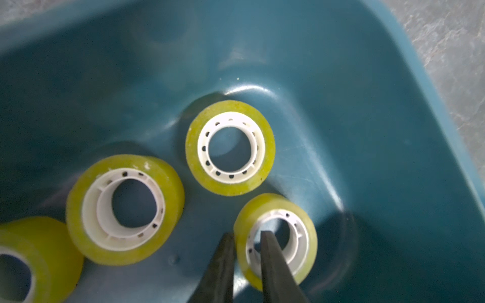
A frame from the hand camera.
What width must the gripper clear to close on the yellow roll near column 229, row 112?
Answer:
I'd estimate 0.049 metres.
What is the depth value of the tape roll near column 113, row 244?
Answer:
0.079 metres, roughly.
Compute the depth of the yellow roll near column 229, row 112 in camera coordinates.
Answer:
Depth: 0.092 metres.
